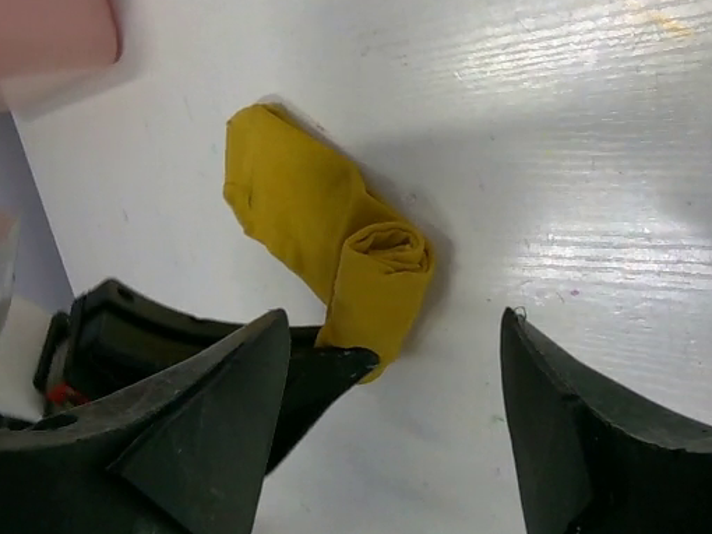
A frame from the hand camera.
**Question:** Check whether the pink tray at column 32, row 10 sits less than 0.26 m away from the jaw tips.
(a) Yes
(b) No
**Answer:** b

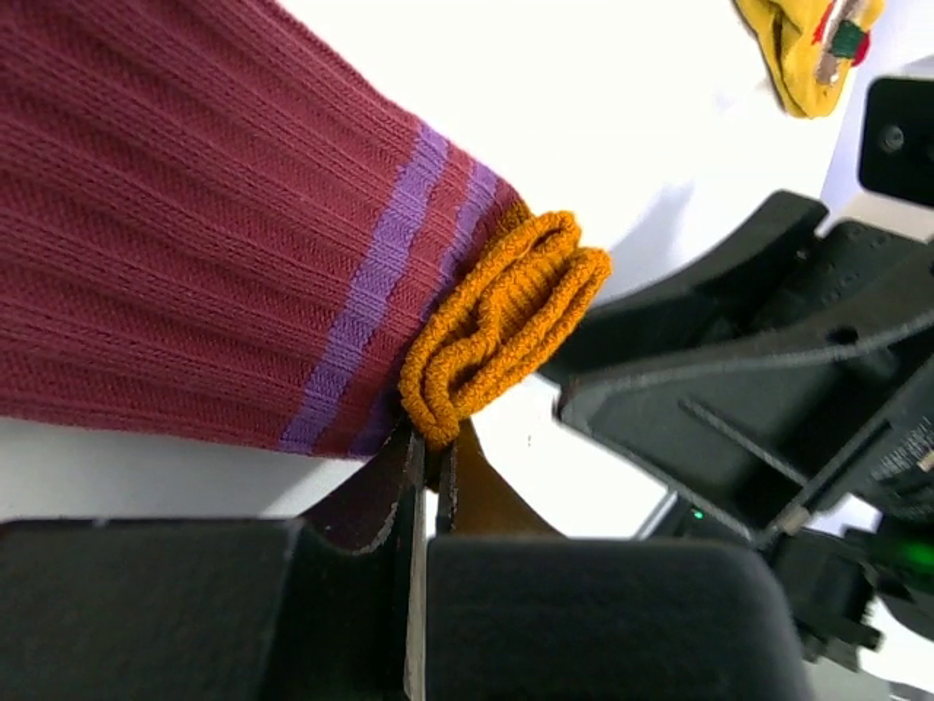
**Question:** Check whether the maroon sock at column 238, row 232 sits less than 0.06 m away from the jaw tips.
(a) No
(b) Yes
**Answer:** a

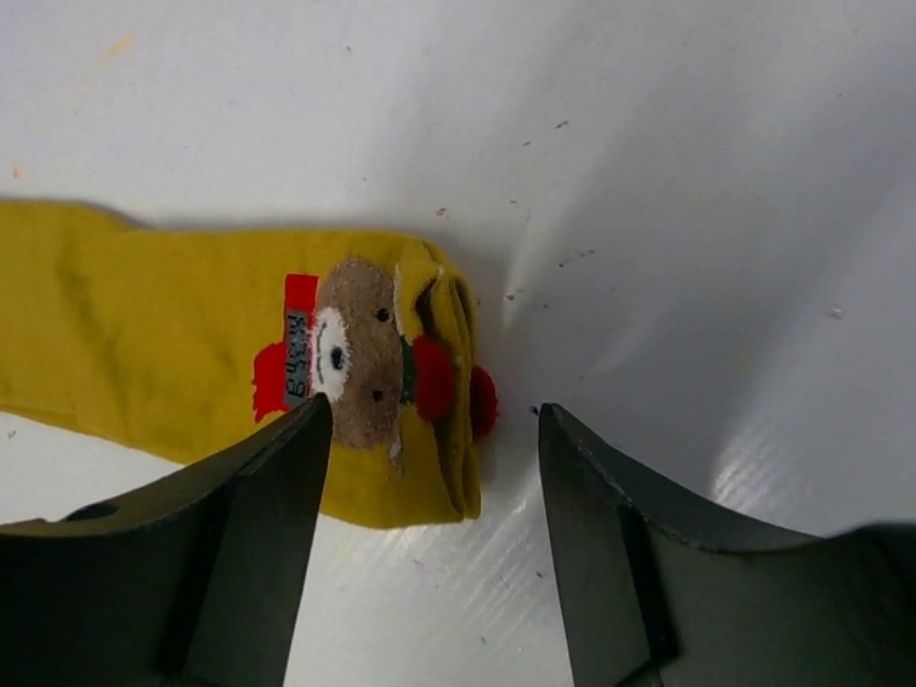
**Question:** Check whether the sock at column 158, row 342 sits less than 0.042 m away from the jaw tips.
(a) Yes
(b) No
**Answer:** b

